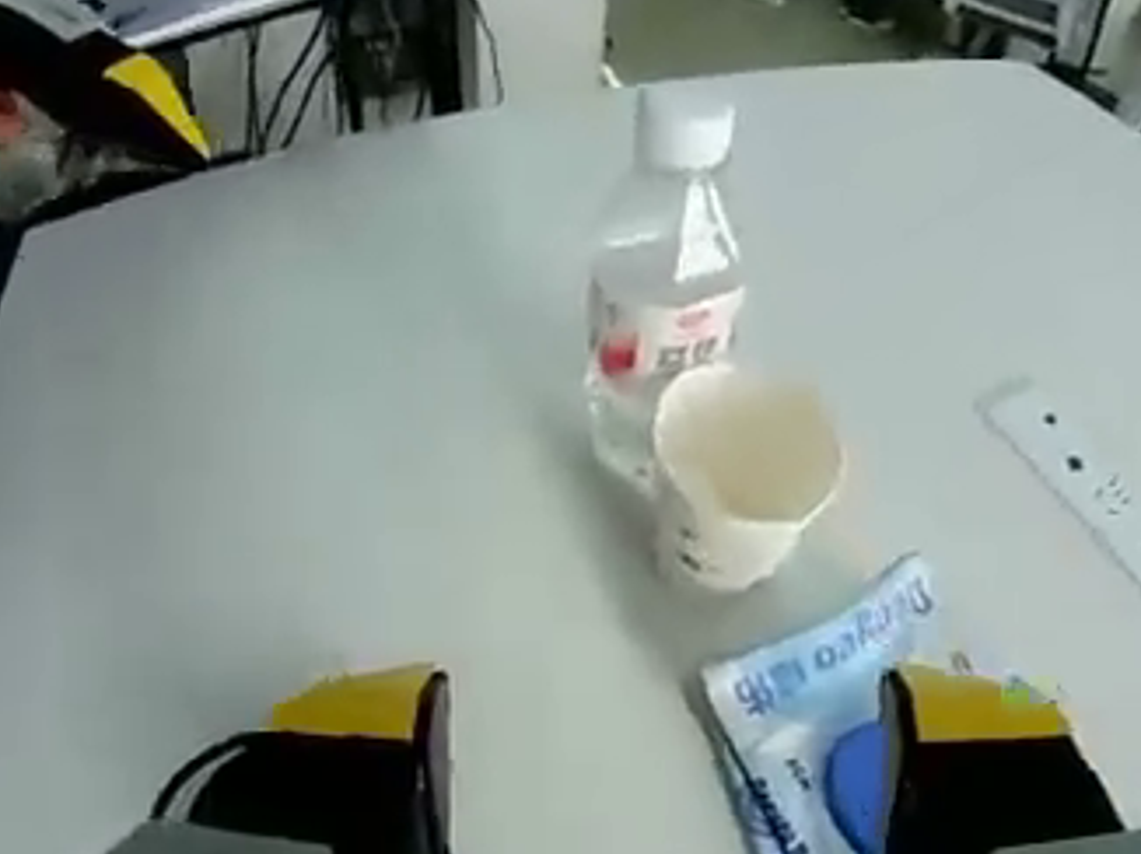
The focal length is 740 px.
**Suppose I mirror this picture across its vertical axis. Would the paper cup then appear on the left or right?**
left

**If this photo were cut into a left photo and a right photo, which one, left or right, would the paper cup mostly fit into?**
right

